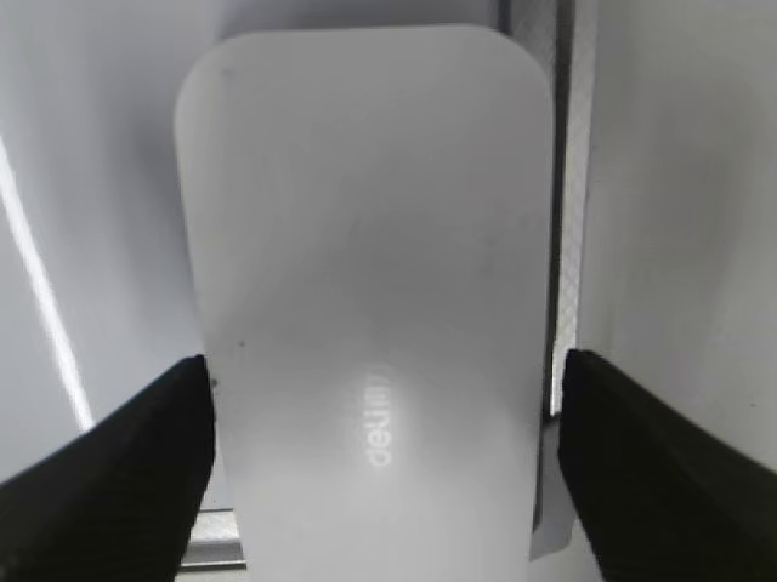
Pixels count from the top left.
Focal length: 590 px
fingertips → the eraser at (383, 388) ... 0.8 centimeters
